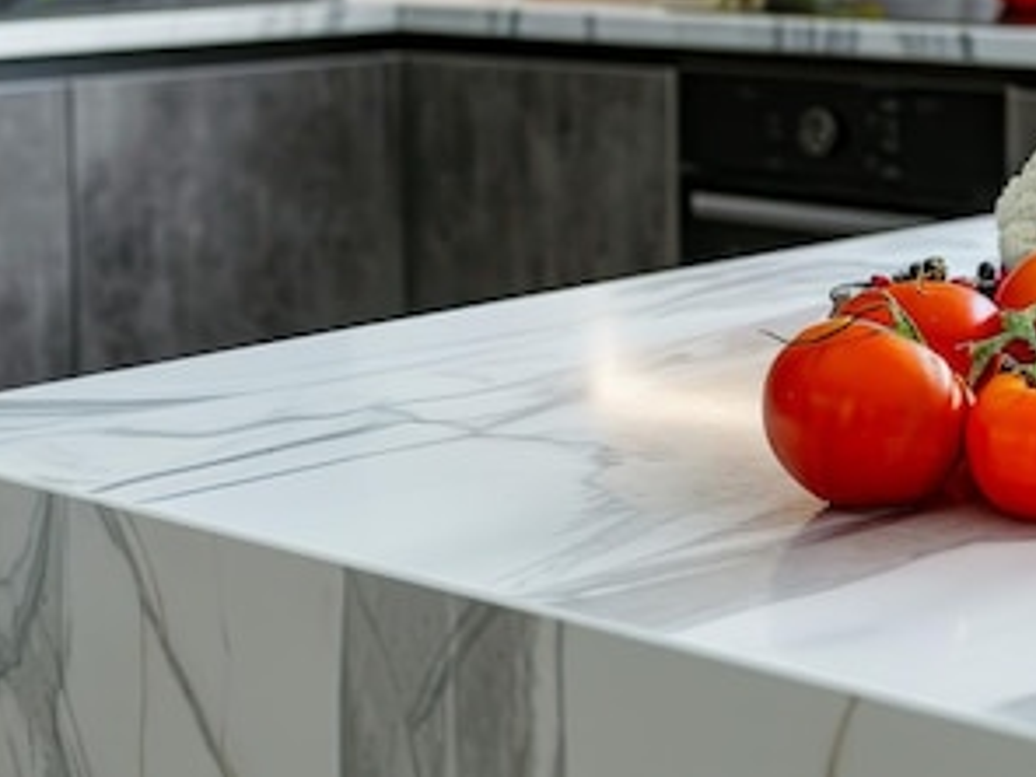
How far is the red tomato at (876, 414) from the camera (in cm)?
120.0
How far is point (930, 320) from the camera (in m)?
1.321
